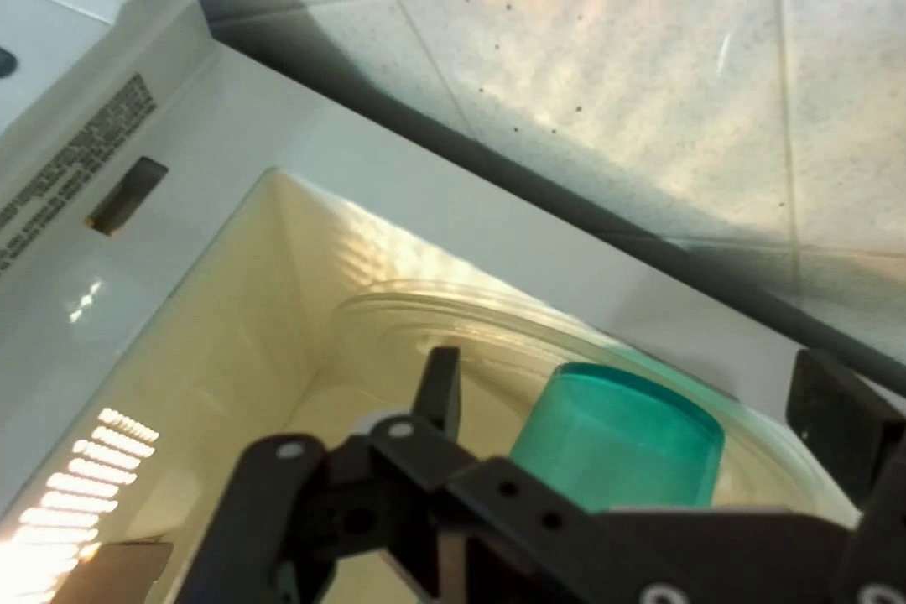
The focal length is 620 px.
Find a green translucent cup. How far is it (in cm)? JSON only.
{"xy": [619, 441], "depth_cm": 19.6}
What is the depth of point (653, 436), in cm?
19.8
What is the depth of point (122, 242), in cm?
17.9
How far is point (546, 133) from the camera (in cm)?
20.8
